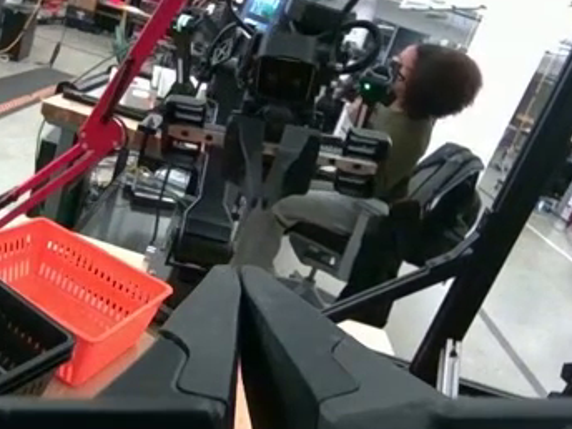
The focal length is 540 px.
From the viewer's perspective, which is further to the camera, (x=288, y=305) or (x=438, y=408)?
(x=288, y=305)

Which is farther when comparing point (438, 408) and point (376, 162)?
point (376, 162)

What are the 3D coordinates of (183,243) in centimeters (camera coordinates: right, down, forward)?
(-13.8, 3.9, 71.3)

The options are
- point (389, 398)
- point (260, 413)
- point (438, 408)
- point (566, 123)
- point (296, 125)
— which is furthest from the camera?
point (566, 123)

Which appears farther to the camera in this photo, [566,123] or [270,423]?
[566,123]

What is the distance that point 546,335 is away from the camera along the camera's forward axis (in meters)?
3.460

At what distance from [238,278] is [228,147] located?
38.2cm

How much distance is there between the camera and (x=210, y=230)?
2.334ft

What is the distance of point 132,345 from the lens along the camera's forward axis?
17.48 inches

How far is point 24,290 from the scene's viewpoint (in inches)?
18.43

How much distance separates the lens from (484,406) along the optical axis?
1.55 inches

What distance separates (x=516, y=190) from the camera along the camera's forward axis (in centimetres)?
70.9

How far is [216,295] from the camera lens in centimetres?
8.7

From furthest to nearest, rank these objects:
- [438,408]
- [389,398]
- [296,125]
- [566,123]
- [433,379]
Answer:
[433,379] → [566,123] → [296,125] → [389,398] → [438,408]

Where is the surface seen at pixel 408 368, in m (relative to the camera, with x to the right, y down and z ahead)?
(0.174, 0.225, 0.835)

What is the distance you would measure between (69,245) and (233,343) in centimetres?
45.1

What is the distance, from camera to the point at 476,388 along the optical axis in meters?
0.876

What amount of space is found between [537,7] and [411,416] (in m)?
5.148

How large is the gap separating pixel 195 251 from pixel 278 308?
2.133 ft

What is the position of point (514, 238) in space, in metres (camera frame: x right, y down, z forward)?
(0.282, 0.030, 0.733)

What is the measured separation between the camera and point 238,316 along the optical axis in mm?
81

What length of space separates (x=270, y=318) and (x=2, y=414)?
0.051 meters

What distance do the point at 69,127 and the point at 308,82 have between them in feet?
4.735
